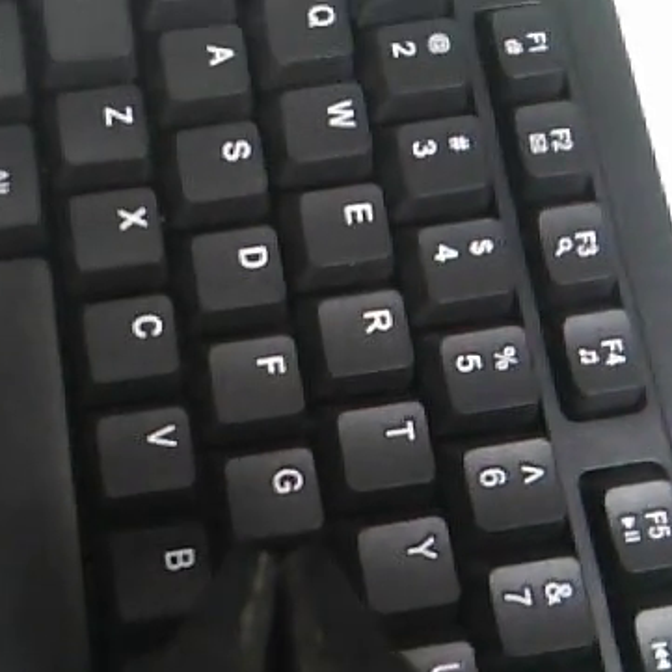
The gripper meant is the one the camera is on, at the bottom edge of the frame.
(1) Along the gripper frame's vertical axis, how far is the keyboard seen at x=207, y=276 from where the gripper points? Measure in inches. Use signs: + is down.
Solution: -1.6
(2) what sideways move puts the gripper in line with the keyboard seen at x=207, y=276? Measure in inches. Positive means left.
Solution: 0.4
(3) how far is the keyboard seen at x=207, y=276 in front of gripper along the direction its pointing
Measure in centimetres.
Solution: 4.9
